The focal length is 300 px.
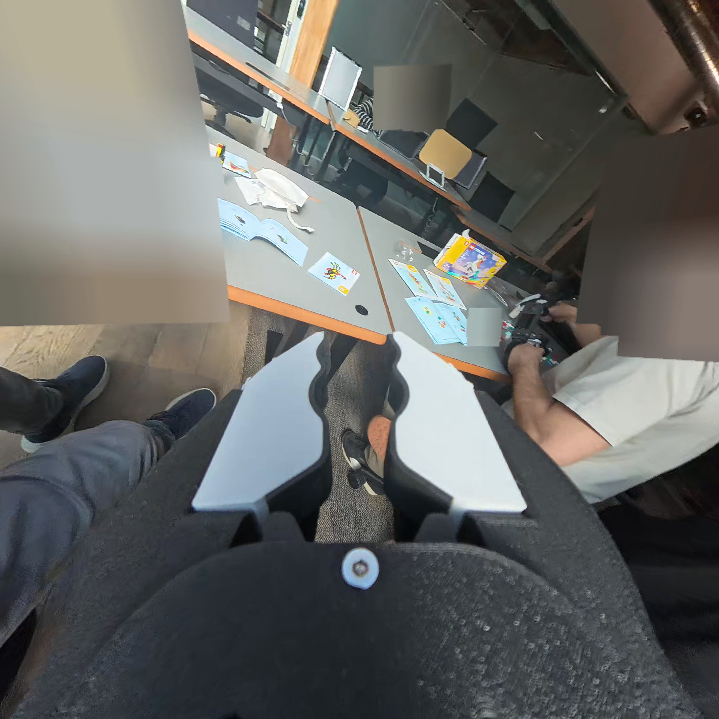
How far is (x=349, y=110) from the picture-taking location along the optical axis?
2.088m

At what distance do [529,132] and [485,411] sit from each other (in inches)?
216.76

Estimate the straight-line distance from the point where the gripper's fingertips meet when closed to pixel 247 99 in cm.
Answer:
287.2

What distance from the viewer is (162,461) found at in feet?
0.231

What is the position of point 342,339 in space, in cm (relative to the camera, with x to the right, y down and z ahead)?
(-6.7, -7.6, 116.8)

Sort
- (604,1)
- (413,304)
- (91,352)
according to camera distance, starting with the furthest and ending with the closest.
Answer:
(604,1) → (91,352) → (413,304)

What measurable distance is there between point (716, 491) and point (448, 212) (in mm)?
2634

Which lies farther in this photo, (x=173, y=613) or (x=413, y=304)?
(x=413, y=304)

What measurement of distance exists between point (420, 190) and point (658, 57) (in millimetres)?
4039

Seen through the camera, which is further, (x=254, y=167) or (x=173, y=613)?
(x=254, y=167)

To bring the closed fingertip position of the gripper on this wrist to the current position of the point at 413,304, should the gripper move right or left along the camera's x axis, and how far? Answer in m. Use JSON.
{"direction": "right", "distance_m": 0.151}

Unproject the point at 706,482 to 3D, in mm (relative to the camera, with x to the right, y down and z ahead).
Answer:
(2323, 824, 2020)

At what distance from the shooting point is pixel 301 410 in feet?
0.279

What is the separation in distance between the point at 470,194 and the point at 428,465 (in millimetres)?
5019

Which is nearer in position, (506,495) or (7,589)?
(506,495)

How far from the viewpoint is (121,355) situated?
1076mm

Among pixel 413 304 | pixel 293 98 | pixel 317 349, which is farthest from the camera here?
pixel 293 98

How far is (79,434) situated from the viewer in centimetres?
47.7

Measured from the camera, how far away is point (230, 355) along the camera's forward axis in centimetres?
130.6

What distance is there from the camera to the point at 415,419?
0.083m

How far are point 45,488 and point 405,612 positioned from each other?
53.6 centimetres

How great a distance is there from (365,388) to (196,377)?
79.8 centimetres

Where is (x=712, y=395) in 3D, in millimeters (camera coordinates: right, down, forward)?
(595, 61, 509)

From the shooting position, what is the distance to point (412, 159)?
2.443 meters

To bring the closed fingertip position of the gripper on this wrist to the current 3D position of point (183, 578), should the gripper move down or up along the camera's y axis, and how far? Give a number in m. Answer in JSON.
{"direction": "down", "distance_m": 0.045}

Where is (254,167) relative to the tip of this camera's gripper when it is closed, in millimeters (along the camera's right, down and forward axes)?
(-320, -575, 776)

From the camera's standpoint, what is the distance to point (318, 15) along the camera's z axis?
82.60 inches
